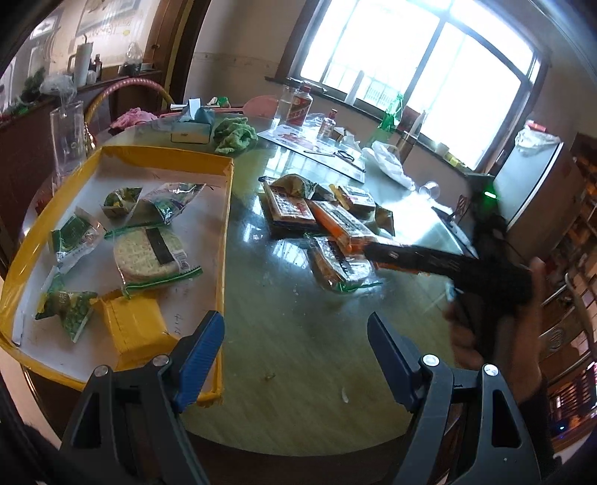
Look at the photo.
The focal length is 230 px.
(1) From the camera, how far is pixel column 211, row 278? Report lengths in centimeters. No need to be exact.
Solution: 22 centimeters
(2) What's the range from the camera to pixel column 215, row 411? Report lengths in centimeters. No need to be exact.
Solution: 16 centimeters
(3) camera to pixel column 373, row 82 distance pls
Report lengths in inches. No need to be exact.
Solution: 52 inches
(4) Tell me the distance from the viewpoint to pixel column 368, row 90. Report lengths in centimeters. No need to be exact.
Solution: 138 centimeters
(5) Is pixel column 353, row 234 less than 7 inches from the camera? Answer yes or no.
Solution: no
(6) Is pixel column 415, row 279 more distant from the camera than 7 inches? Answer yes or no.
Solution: yes
